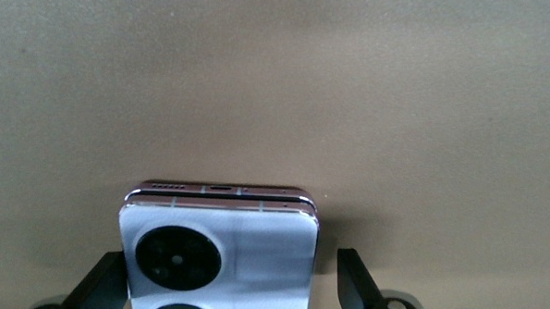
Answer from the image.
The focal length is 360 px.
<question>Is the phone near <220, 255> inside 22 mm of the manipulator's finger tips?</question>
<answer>No.</answer>
